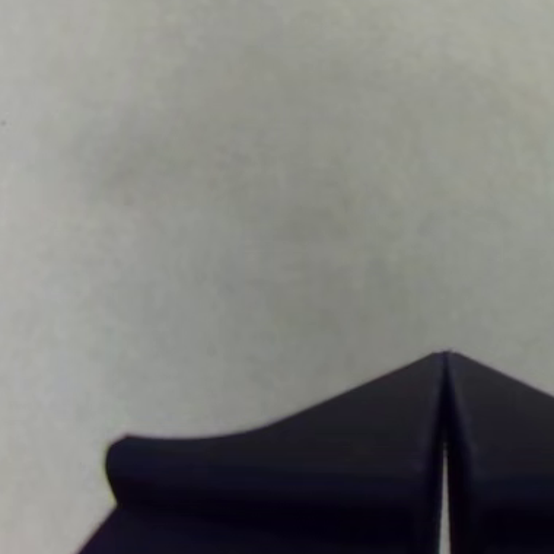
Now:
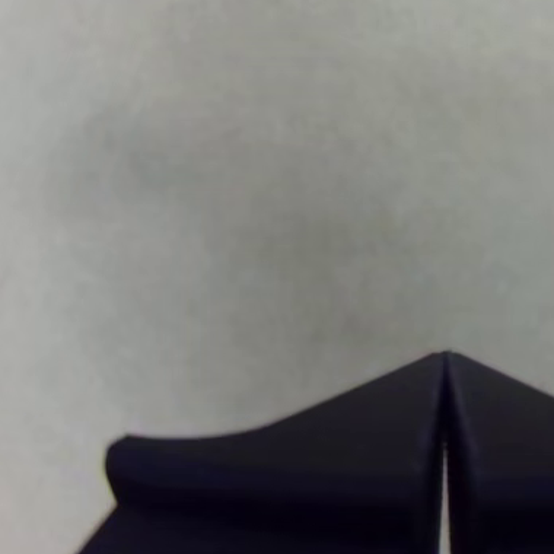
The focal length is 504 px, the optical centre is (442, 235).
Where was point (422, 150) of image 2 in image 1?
[419, 171]
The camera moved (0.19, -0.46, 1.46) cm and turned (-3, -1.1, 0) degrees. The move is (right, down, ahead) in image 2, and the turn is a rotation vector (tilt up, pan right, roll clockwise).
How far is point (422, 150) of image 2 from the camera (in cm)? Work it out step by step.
In image 1: (419, 171)
Lens distortion: small
Corrected for the turn = (419, 171) rotated by (3, 1.1, 0) degrees = (429, 144)
Parallax in x = 429 - 422 = 7 px, too small to triangulate
Estimated depth: about 17.6 cm
